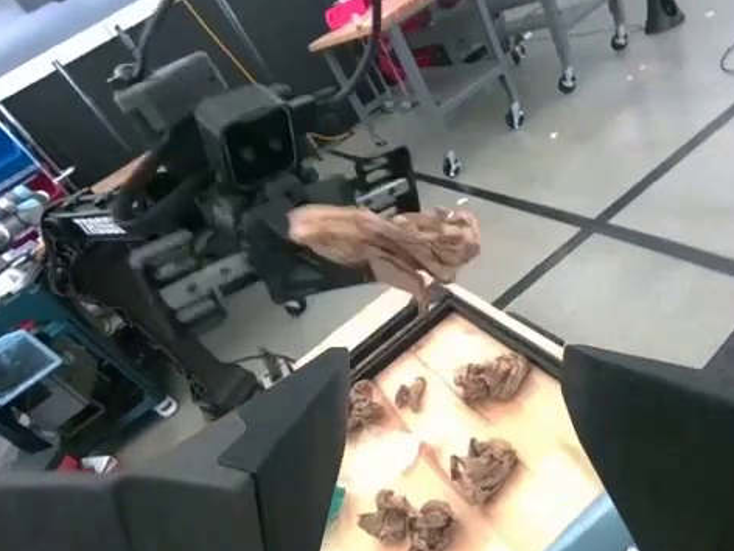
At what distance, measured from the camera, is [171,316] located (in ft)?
0.954

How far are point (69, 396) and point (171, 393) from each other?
0.454m

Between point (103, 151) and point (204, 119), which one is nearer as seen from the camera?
point (204, 119)

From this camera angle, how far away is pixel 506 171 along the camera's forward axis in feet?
9.259

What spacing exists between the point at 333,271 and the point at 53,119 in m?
4.416

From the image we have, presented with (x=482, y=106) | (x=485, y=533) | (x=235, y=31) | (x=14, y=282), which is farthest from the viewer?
(x=235, y=31)

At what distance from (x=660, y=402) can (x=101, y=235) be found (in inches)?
20.11

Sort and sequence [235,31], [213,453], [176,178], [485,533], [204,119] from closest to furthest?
1. [213,453]
2. [204,119]
3. [176,178]
4. [485,533]
5. [235,31]

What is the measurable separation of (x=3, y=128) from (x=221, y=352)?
2.386 m

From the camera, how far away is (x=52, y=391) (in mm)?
2477

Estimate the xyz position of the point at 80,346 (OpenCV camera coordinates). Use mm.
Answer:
(-1447, 359, 2658)

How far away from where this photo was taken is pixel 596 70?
10.787ft

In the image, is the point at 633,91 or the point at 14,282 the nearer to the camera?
the point at 14,282

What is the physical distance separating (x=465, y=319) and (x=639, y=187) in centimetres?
172.0

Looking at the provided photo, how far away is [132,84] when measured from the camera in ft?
1.093

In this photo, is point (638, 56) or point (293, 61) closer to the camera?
point (638, 56)

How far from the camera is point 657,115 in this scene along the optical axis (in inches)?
97.33

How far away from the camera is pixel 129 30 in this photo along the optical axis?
4043 millimetres

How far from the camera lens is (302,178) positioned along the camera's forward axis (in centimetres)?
33.2

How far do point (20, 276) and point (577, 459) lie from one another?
2431 millimetres

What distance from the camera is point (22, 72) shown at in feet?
12.654

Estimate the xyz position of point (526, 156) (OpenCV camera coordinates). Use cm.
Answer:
(92.9, -69.1, 285.3)

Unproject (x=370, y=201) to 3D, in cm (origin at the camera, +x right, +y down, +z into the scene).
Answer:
(0.4, -5.0, 34.3)
